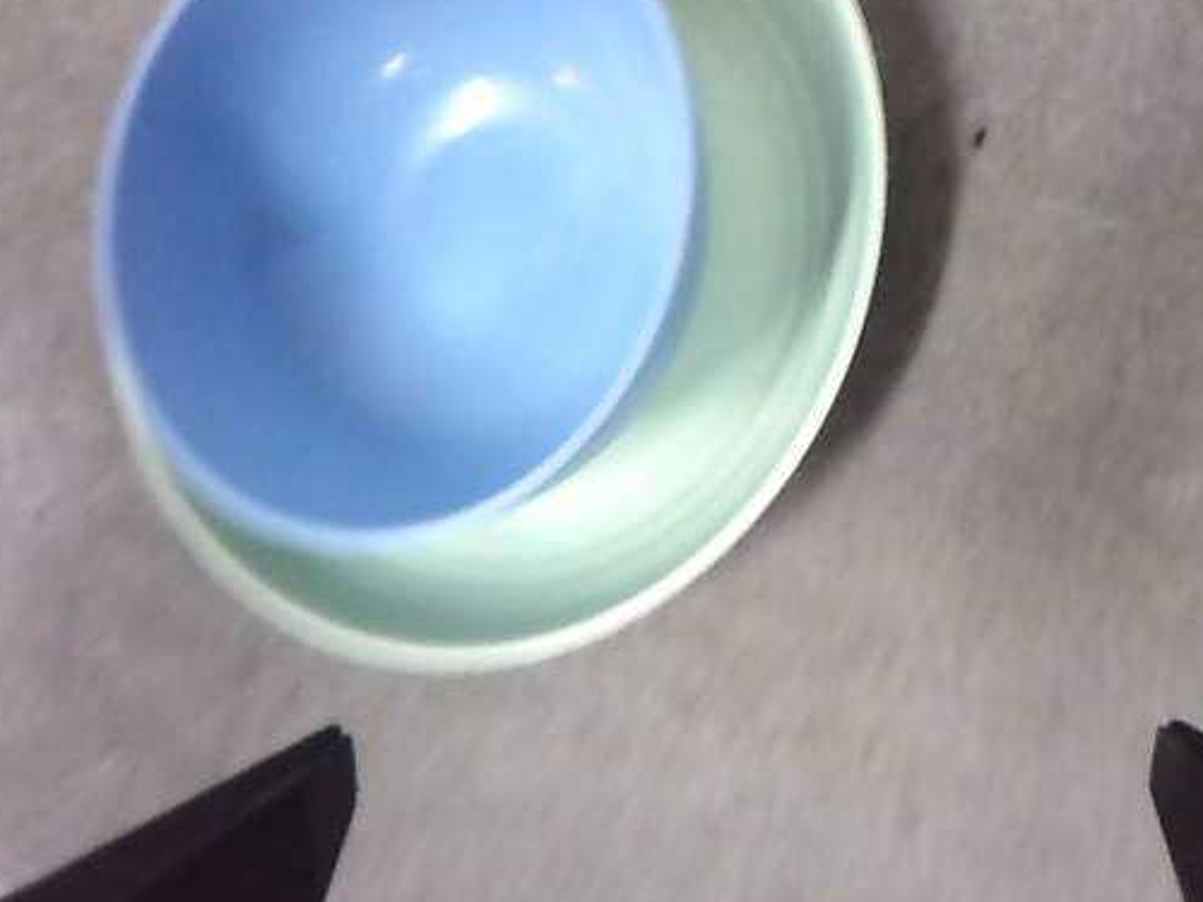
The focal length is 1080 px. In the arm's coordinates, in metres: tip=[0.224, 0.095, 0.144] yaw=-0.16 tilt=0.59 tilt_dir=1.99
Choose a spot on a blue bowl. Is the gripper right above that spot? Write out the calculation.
Blue bowl: at (400, 188)
Spot straight below the gripper: (942, 695)
Error right in the image ≈ -0.134 m
Error up in the image ≈ 0.124 m
Image right, in the arm's axes = (cos(yaw), sin(yaw)) = (cos(-0.16), sin(-0.16)) = (0.987, -0.159)
Image up, in the arm's axes = (-sin(yaw), cos(yaw)) = (0.159, 0.987)
Move = error right * image right + error up * image up = -0.134 * (0.987, -0.159) + 0.124 * (0.159, 0.987) = (-0.113, 0.144) m
New position = tip + move = (0.224, 0.095) + (-0.113, 0.144) = (0.111, 0.239) m
Length of the move = sqrt((-0.113)^2 + 0.144^2) = 0.183 m
Lined up (within 0.02 m)? 0.183 >= 0.02, so no
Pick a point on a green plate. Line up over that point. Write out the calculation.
Green plate: at (710, 441)
Spot straight below the gripper: (942, 695)
Error right in the image ≈ -0.053 m
Error up in the image ≈ 0.058 m
Image right, in the arm's axes = (cos(yaw), sin(yaw)) = (cos(-0.16), sin(-0.16)) = (0.987, -0.159)
Image up, in the arm's axes = (-sin(yaw), cos(yaw)) = (0.159, 0.987)
Move = error right * image right + error up * image up = -0.053 * (0.987, -0.159) + 0.058 * (0.159, 0.987) = (-0.043, 0.066) m
New position = tip + move = (0.224, 0.095) + (-0.043, 0.066) = (0.181, 0.161) m
Length of the move = sqrt((-0.043)^2 + 0.066^2) = 0.079 m
Lined up to begin with (within 0.02 m)? 0.079 >= 0.02, so no
